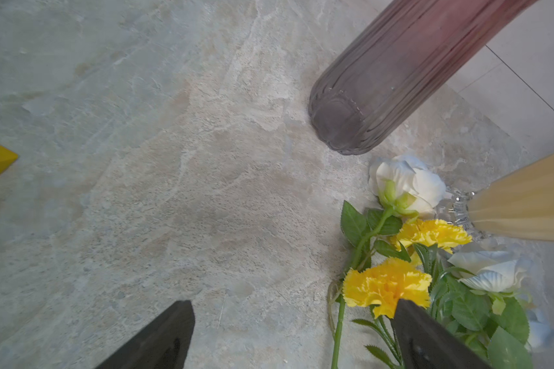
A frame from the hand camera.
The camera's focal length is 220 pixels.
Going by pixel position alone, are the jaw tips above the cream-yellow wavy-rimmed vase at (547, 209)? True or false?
False
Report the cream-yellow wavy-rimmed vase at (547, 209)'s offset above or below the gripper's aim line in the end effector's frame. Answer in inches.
1 in down
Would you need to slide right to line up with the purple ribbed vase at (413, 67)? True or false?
True
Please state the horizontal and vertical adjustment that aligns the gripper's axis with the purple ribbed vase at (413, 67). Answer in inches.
4 in right and 3 in up
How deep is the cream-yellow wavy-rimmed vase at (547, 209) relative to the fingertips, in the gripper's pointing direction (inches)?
5 in
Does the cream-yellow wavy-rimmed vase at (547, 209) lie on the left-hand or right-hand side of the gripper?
Right
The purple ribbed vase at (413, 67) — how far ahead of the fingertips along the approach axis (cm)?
14 cm
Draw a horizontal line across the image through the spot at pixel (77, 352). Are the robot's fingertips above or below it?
Above
